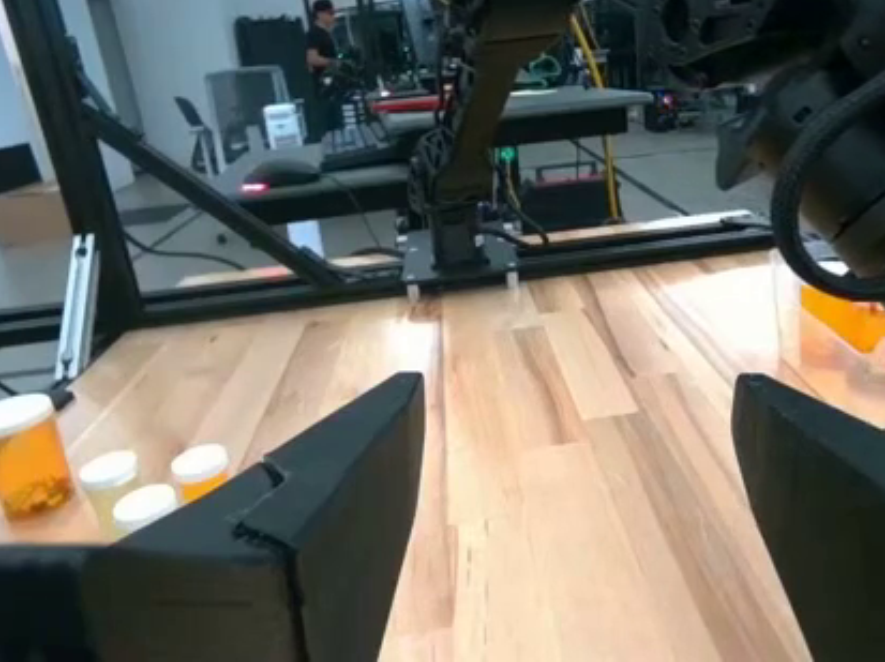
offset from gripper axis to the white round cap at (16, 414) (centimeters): left: 31.9, down: 16.6
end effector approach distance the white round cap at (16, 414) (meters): 0.262
